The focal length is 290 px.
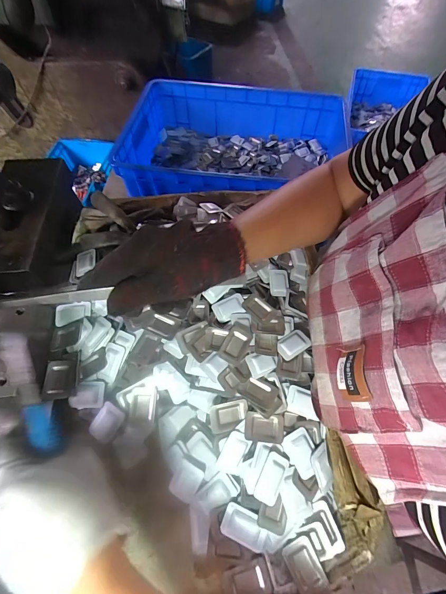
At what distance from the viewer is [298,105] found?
0.717 meters

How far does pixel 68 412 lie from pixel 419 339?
1.098 ft

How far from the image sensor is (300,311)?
0.371 meters

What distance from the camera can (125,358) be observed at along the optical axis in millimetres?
335

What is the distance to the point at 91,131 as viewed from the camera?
4.642ft

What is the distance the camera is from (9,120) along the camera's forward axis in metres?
1.294

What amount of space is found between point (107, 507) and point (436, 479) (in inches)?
8.69

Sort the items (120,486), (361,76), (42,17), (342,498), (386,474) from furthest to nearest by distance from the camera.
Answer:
(361,76) > (42,17) > (120,486) > (342,498) > (386,474)

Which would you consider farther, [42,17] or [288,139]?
[42,17]

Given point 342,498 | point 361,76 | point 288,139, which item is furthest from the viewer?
point 361,76

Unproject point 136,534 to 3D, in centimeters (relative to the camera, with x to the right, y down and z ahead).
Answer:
(-7.9, 21.8, 28.9)

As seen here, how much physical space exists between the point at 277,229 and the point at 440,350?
20.8 centimetres

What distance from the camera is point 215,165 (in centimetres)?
72.9

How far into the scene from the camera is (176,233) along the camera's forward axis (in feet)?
0.924

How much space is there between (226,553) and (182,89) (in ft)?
2.934

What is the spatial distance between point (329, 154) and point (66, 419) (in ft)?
2.785

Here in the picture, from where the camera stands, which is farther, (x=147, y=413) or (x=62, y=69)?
(x=62, y=69)

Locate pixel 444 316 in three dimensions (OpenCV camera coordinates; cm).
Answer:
(14.7, 1.3, 18.8)

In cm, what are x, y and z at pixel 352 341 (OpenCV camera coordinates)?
(11.3, 3.7, 25.2)

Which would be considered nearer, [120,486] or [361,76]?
[120,486]

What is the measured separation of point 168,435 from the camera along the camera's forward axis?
31.7 centimetres

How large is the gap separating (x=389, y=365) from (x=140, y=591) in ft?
0.710

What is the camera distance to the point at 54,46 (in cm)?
106.6
